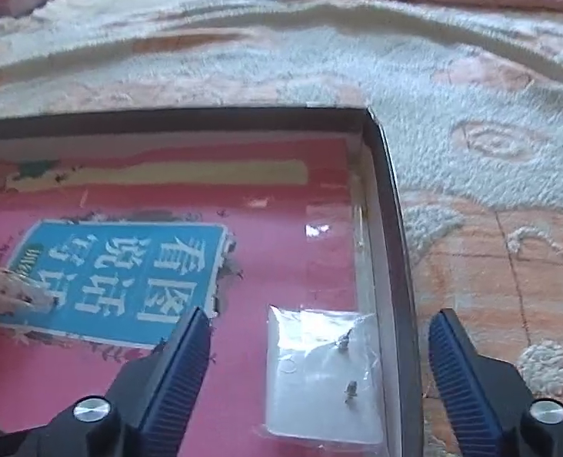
Of point (298, 283) and point (26, 51), nearest the camera position is point (298, 283).
From point (341, 199) to point (239, 327) it is 10.6 cm.
Point (138, 450) has a depth from the camera of 7.2 cm.
From where the picture was taken, point (507, 11) is about 61.2 cm away.
